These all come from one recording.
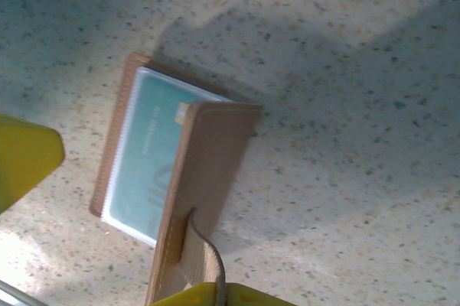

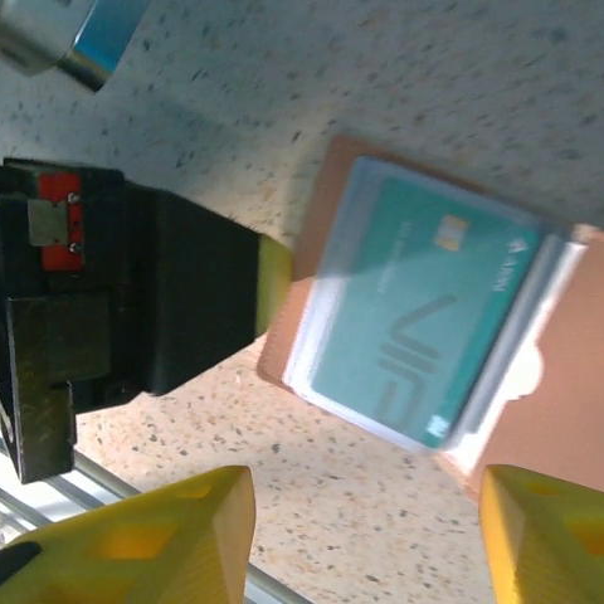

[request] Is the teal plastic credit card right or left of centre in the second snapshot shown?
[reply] right
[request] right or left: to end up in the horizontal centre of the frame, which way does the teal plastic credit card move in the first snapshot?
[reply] right
